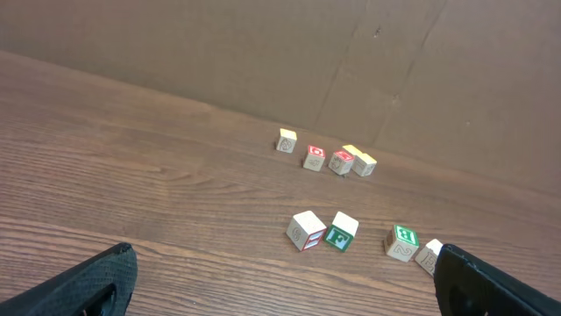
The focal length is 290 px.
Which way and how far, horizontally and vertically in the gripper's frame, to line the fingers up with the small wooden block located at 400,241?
right 148 millimeters; down 177 millimeters
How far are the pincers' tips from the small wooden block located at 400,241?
307 millimeters
